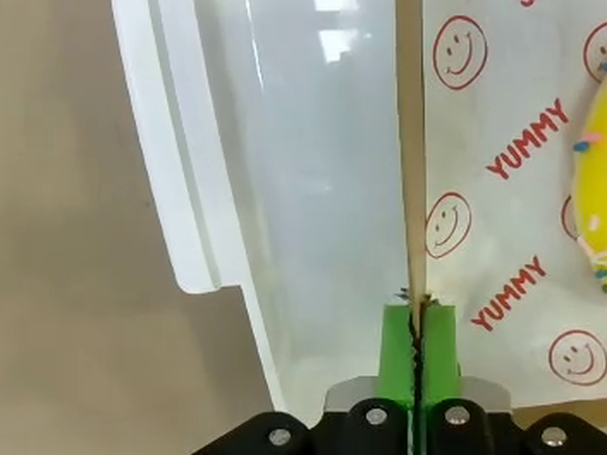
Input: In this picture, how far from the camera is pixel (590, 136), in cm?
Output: Pixel (590, 136) lies at roughly 13.1 centimetres from the camera.
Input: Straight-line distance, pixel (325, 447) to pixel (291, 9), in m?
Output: Taking depth into account, pixel (325, 447) and pixel (291, 9) are 0.098 metres apart.
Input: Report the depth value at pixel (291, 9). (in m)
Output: From the lens, pixel (291, 9) is about 0.143 metres away.
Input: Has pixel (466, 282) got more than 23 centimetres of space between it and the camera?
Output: no
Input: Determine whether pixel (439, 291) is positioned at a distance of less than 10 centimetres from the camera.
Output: no
